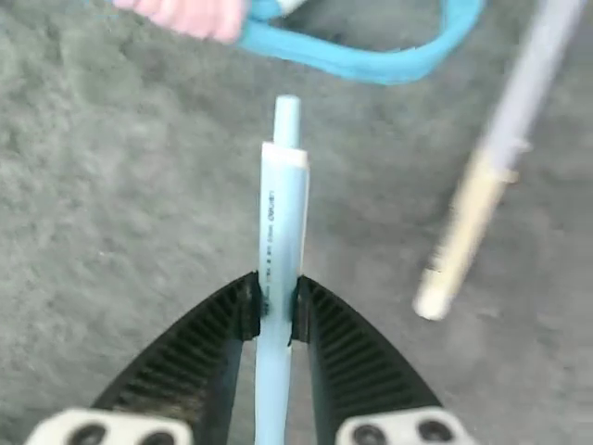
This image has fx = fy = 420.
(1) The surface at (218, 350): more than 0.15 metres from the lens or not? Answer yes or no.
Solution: No
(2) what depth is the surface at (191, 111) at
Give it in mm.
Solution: 155 millimetres.
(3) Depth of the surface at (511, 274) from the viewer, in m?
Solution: Maybe 0.18 metres.
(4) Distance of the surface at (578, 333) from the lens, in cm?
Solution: 19 centimetres from the camera.
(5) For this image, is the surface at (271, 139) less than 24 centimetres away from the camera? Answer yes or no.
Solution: Yes
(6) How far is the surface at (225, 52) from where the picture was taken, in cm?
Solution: I'd estimate 15 centimetres.
